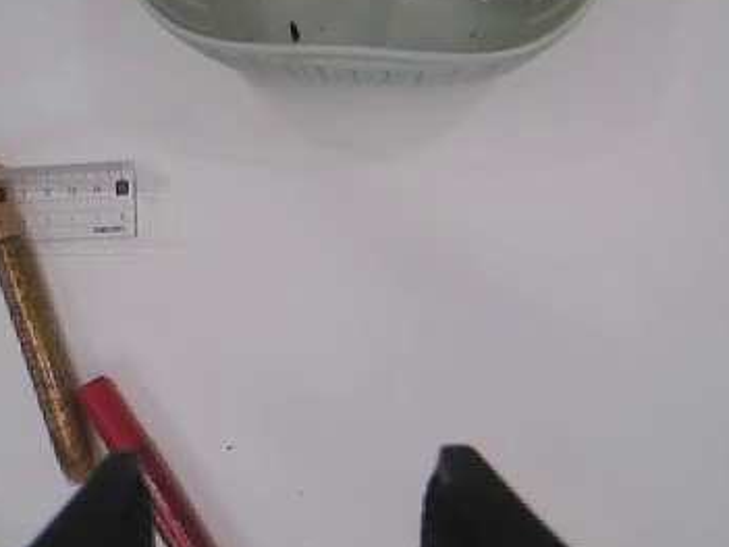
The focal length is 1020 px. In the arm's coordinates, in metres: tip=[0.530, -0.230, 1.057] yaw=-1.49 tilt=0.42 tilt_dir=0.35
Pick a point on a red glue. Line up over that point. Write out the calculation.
Red glue: pixel (175, 527)
Spot straight below the gripper: (350, 312)
Offset right in the image ~ -0.067 m
Offset up in the image ~ -0.080 m
Image right, in the arm's axes = (cos(yaw), sin(yaw)) = (cos(-1.49), sin(-1.49)) = (0.081, -0.997)
Image up, in the arm's axes = (-sin(yaw), cos(yaw)) = (0.997, 0.081)
Move = offset right * image right + offset up * image up = -0.067 * (0.081, -0.997) + (-0.080) * (0.997, 0.081) = (-0.085, 0.060) m
Goal = tip + move = (0.530, -0.230) + (-0.085, 0.060) = (0.445, -0.170) m
Length of the move = sqrt((-0.085)**2 + 0.060**2) = 0.104 m
Lined up before the move (within 0.02 m)? 0.104 >= 0.02, so no
